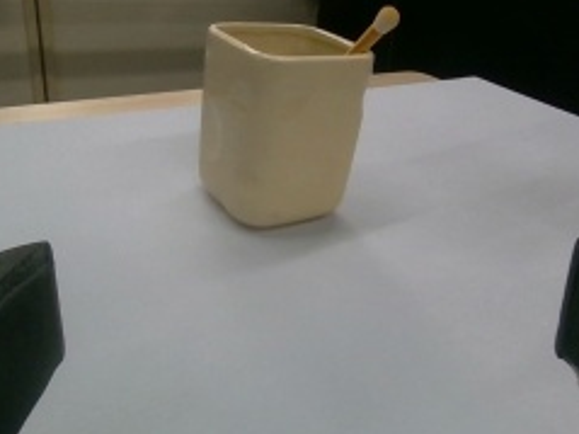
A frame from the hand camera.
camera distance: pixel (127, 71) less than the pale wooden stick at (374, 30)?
no

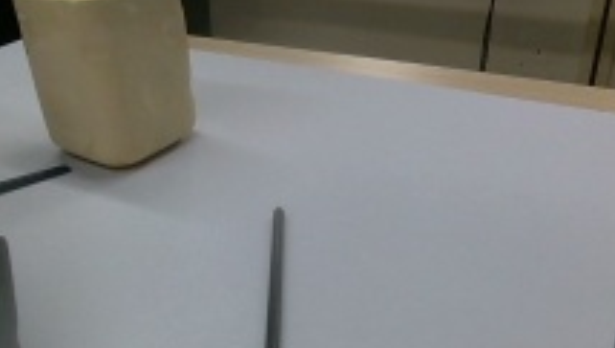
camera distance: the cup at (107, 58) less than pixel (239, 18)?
yes

